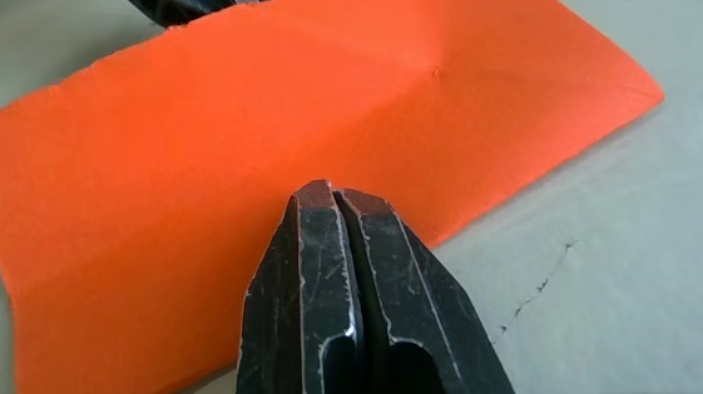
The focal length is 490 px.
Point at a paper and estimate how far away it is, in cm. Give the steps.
Pixel: (425, 81)
Opposite edges: (8, 288), (589, 25)
Apparent size = √((589 - 8)² + (288 - 25)²) = 638 px
Physical size ≈ 15.1 cm
Distance = focal length × physical size / apparent size = 490 × 15.1 / 638 = 11.6 cm
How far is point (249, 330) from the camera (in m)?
0.065
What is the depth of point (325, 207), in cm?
8.1
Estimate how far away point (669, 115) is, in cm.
11.3
